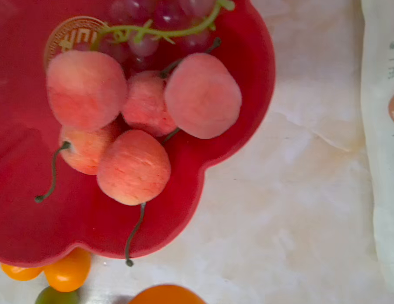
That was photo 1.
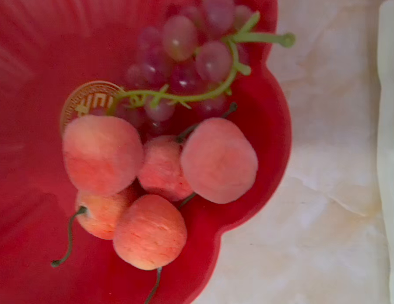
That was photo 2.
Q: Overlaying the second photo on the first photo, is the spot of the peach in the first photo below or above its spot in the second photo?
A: Above.
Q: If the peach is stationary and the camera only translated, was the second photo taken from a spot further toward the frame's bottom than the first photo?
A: No.
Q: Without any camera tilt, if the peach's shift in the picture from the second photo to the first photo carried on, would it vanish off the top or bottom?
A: Top.
